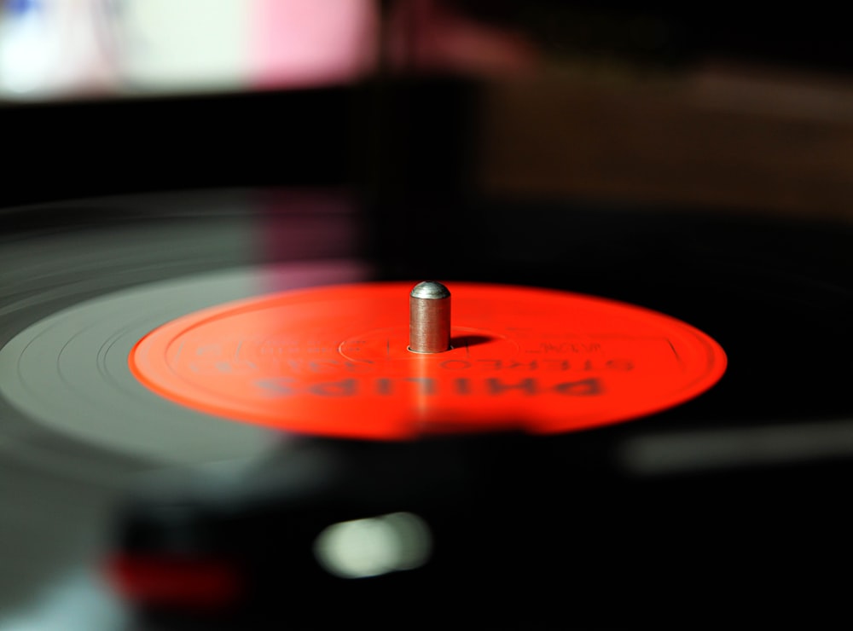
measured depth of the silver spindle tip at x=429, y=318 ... 0.247 meters
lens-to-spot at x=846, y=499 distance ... 0.196 meters
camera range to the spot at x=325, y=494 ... 0.195 meters
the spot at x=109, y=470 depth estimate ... 0.198 meters
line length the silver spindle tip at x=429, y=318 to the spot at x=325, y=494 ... 0.059 meters
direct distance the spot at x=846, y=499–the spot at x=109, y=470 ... 0.098 meters
